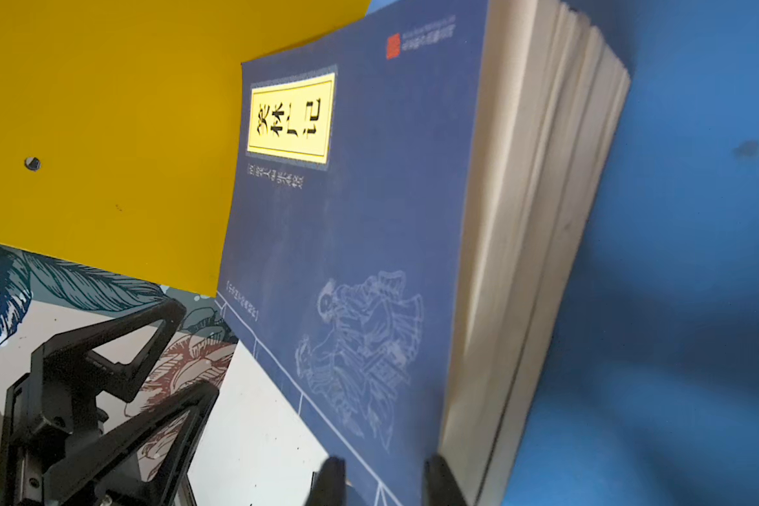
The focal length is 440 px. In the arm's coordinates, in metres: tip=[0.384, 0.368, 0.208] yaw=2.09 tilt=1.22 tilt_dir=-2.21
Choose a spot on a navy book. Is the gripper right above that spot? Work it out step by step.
Navy book: pixel (343, 238)
Spot straight below the gripper: (485, 485)
Gap right in the picture ≈ -0.019 m
Gap up in the picture ≈ 0.066 m
Picture right, in the arm's axes = (cos(yaw), sin(yaw)) = (cos(2.09), sin(2.09)) = (-0.496, 0.868)
Picture up, in the arm's axes = (-sin(yaw), cos(yaw)) = (-0.868, -0.496)
Move = gap right × picture right + gap up × picture up = -0.019 × (-0.496, 0.868) + 0.066 × (-0.868, -0.496) = (-0.048, -0.049) m
Goal = tip + move = (0.384, 0.368) + (-0.048, -0.049) = (0.336, 0.319) m
Length of the move = √((-0.048)² + (-0.049)²) = 0.069 m
Lined up (within 0.02 m)? 0.069 ≥ 0.02, so no
